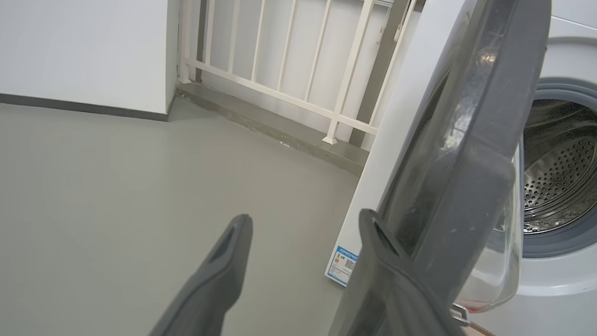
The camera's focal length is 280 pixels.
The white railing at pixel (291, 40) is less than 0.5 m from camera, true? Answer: No.
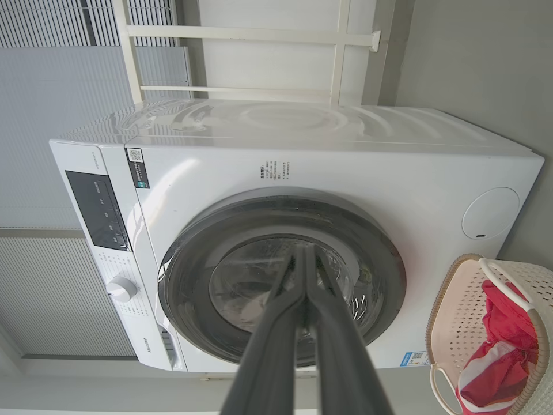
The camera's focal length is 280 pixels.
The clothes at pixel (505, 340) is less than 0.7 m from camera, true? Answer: Yes.
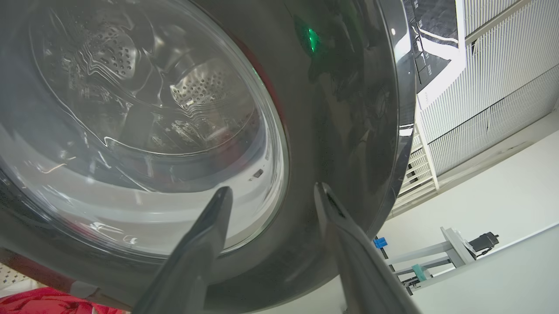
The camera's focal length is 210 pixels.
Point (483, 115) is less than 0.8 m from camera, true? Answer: No.
